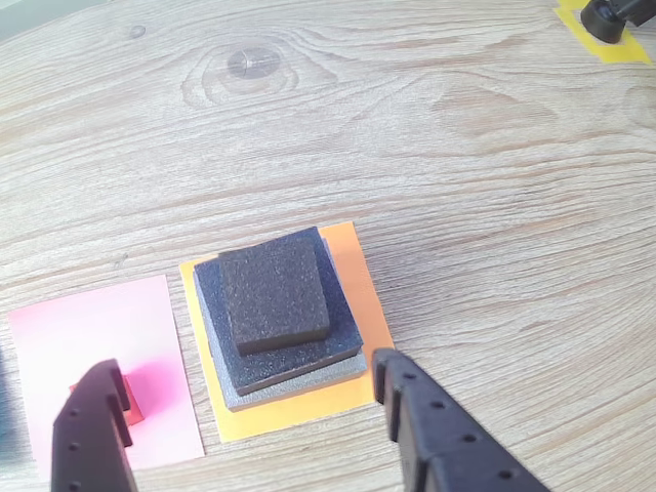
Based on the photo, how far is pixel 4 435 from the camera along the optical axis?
0.28 meters
